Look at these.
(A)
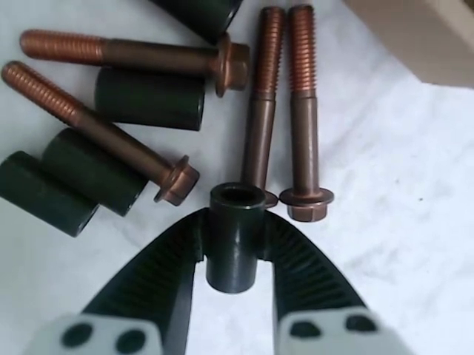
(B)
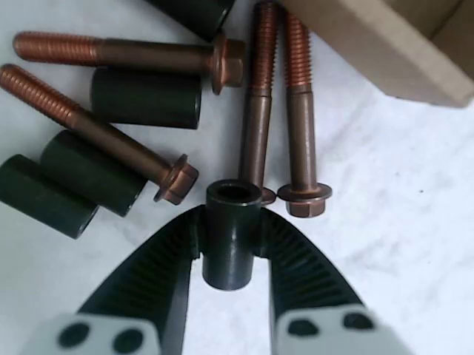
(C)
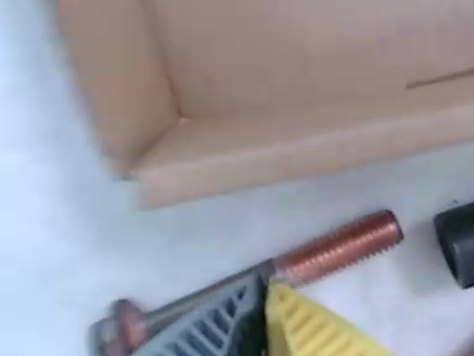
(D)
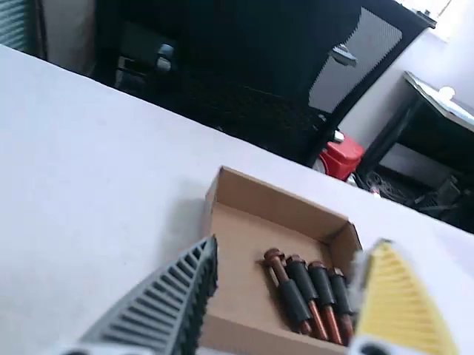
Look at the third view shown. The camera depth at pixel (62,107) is 13.8 cm.
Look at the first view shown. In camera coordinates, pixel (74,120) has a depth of 11.5 cm.
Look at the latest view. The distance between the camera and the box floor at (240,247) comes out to 31.6 cm.
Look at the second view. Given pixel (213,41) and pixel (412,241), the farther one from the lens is pixel (412,241).
